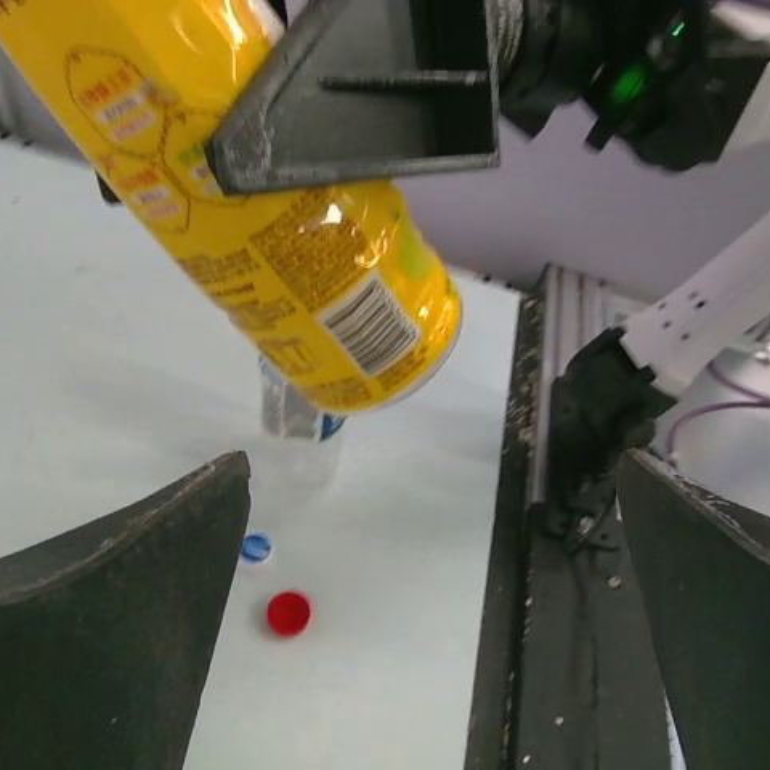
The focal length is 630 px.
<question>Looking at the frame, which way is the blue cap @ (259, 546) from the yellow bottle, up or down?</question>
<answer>down</answer>
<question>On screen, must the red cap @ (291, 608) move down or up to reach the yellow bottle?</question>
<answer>up</answer>
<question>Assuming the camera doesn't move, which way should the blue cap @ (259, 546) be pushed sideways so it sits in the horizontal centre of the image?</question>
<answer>right</answer>
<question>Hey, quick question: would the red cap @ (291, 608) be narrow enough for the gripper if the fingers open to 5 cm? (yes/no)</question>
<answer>yes</answer>
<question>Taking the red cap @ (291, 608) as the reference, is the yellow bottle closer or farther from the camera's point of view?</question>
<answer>closer</answer>
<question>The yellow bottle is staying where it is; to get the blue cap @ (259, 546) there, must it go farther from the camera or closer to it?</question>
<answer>closer</answer>
